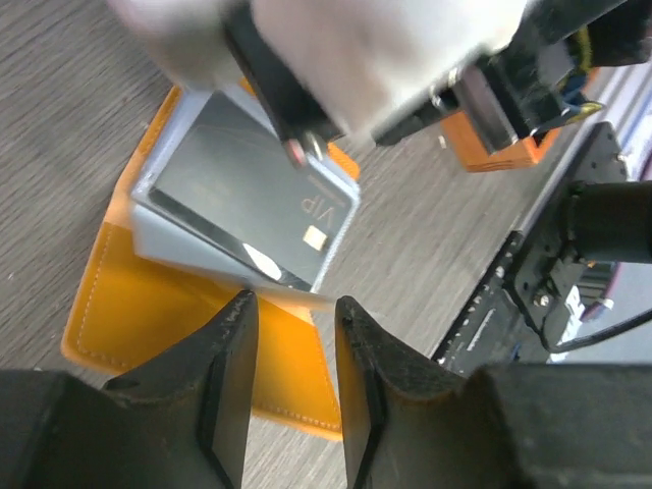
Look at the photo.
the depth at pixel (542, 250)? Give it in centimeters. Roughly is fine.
35 centimeters.
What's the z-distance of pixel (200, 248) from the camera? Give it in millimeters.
175 millimeters.
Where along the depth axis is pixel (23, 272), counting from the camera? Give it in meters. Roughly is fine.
0.15 meters.
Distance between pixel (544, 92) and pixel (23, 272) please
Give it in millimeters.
174 millimeters.
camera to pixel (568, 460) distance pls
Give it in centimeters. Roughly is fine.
3 centimeters.
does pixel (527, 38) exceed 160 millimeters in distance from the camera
No.
